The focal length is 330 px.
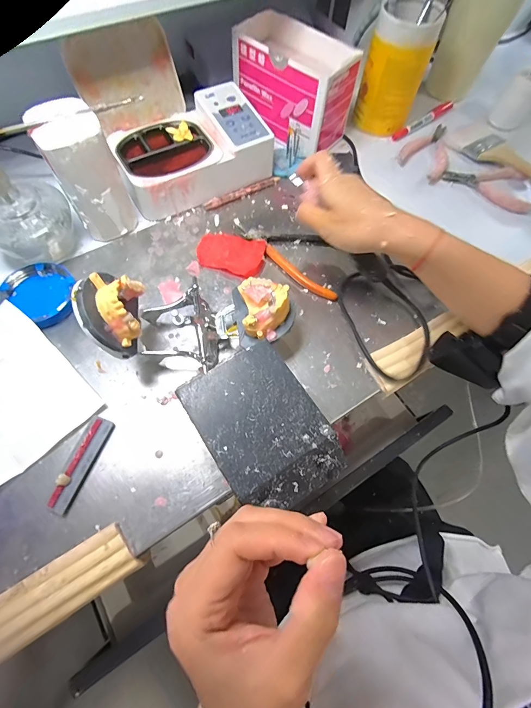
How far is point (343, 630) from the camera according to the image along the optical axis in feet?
1.095

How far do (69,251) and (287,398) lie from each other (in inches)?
13.17

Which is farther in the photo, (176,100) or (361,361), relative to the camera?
(176,100)

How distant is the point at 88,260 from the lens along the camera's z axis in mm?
391

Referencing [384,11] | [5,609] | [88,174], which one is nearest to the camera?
[5,609]

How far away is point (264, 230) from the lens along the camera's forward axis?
41.7 centimetres

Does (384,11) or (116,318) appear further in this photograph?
(384,11)

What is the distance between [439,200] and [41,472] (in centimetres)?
58.9

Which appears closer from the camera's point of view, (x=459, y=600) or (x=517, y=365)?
(x=517, y=365)

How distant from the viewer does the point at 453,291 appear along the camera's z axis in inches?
11.67

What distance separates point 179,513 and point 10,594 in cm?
13.4

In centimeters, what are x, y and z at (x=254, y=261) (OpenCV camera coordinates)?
(-1.3, -11.1, 39.1)

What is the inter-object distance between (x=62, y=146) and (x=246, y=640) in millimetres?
394

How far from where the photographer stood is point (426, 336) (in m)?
0.362

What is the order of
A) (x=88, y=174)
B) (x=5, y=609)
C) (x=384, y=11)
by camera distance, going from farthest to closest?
(x=384, y=11)
(x=88, y=174)
(x=5, y=609)

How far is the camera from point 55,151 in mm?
300

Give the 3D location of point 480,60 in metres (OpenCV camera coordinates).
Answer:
(0.330, -0.450, 0.501)

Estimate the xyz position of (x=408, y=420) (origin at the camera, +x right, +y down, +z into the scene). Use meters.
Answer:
(0.205, 0.096, 0.470)

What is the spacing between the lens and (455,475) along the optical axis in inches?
41.10

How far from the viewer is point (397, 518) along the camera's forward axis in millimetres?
454

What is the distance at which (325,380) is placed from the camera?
1.123 feet

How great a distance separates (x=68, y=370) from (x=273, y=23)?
0.520m

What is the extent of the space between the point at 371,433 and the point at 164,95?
0.544 meters
